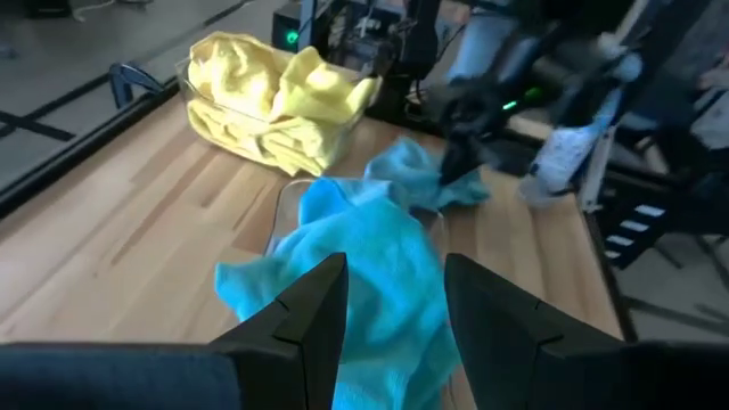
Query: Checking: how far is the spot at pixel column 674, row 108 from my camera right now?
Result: Roughly 219.2 centimetres.
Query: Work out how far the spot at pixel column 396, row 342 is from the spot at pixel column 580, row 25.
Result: Roughly 37.3 centimetres.
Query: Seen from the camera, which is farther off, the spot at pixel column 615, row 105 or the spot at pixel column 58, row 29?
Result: The spot at pixel column 58, row 29.
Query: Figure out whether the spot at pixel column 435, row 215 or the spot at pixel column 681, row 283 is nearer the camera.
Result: The spot at pixel column 435, row 215.
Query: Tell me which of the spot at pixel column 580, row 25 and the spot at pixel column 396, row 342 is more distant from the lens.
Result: The spot at pixel column 580, row 25.
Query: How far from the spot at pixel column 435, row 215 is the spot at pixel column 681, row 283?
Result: Roughly 213.3 centimetres.
